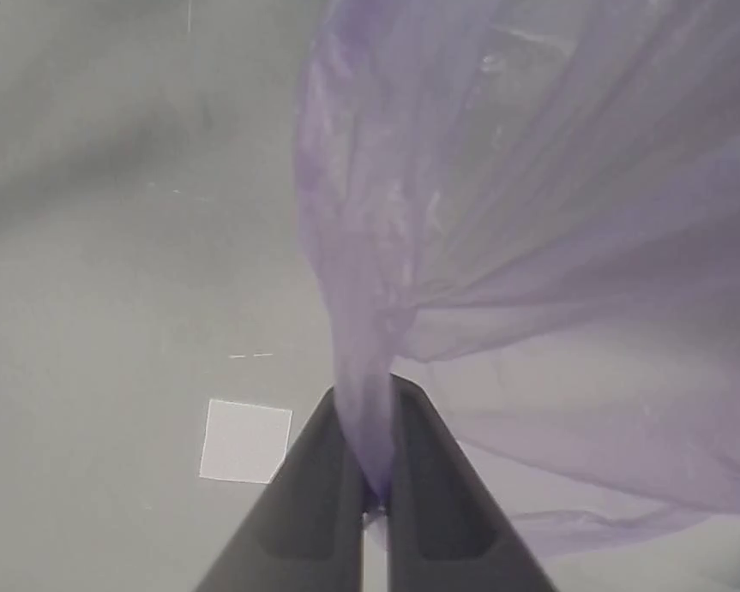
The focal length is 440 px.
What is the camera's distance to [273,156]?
220 mm

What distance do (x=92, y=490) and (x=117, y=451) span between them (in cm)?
2.6

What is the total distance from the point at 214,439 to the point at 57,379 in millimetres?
80

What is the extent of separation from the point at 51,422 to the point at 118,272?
3.24 inches

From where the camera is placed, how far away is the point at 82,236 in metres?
0.193

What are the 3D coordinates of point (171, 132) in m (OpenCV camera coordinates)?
(-0.102, -0.078, 0.203)

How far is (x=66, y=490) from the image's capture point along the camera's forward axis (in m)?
0.195

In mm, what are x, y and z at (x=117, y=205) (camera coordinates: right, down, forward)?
(-124, -38, 197)

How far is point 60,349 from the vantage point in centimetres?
19.2

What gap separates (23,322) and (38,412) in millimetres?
44

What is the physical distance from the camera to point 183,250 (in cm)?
20.8

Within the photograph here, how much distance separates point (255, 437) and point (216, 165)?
13.8cm

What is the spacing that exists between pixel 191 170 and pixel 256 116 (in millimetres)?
45

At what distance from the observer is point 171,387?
0.690ft

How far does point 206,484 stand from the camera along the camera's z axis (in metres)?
0.217

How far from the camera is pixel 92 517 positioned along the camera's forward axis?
0.200m

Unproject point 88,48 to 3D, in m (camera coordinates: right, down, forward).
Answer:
(-0.152, -0.121, 0.184)

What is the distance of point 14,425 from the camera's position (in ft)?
0.611
